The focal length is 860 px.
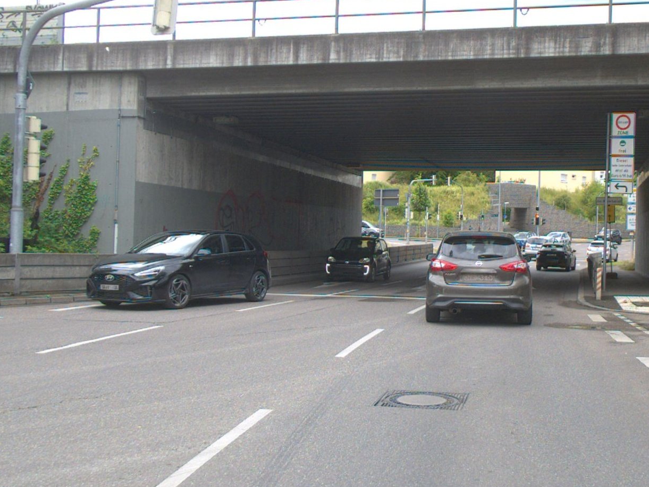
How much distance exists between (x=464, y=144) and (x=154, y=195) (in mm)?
13511

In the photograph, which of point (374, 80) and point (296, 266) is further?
point (296, 266)

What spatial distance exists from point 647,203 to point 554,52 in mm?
18137

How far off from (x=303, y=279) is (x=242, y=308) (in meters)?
11.7

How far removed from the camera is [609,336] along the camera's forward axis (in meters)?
12.2

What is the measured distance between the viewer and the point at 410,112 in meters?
25.4

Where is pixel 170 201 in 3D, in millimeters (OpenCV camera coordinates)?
(-4520, -1175, 25582)

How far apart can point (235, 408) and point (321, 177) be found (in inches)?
1290

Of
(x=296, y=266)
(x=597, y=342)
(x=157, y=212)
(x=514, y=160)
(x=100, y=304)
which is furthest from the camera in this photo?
(x=514, y=160)

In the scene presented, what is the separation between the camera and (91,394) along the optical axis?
25.8 feet

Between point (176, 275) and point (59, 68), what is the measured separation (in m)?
10.4

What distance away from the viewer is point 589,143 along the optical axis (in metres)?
31.8

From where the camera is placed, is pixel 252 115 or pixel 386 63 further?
pixel 252 115

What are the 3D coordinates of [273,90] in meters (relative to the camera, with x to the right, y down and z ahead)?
(-1.37, -3.92, 23.13)

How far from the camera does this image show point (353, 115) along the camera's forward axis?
85.9ft

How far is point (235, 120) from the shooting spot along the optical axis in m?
27.3

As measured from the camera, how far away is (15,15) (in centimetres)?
2459

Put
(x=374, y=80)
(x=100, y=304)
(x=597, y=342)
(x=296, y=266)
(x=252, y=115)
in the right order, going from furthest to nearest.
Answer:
(x=296, y=266), (x=252, y=115), (x=374, y=80), (x=100, y=304), (x=597, y=342)

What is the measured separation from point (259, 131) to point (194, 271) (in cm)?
1399

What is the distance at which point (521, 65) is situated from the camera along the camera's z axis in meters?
21.1

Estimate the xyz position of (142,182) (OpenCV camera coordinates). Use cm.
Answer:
(-500, -159, 2400)

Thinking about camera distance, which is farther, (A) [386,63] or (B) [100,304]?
(A) [386,63]

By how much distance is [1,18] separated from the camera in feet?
97.2
